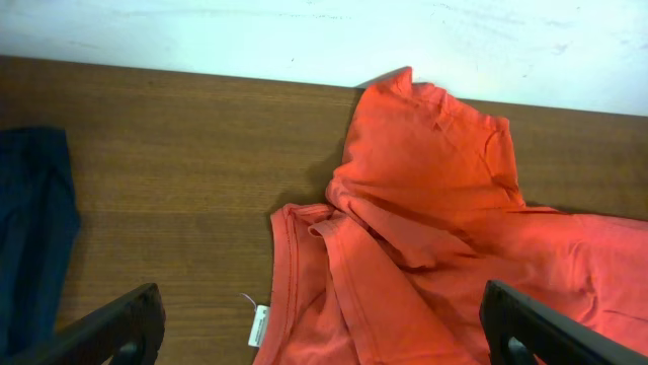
I'd like the distance from the camera to the surface at <466, 132>. [mm] 374 millimetres
Please report the distance between the lens and the surface at <120, 68>. [mm] 319 millimetres
How far into the scene is the surface at <558, 237>, counting from the camera, in mm? 353 millimetres
What's the camera depth reading for the surface at <26, 121>, in mm? 285 millimetres
Please determine how far apart the surface at <26, 121> and the surface at <558, 237> are. [mm] 531 millimetres
Guess how far the surface at <240, 177> is from the lens. [mm] 311 millimetres
The surface at <466, 132> from the surface at <579, 16>, distance, in mm? 140 millimetres
Depth of the surface at <282, 148> from the viewer, in mm? 329 millimetres
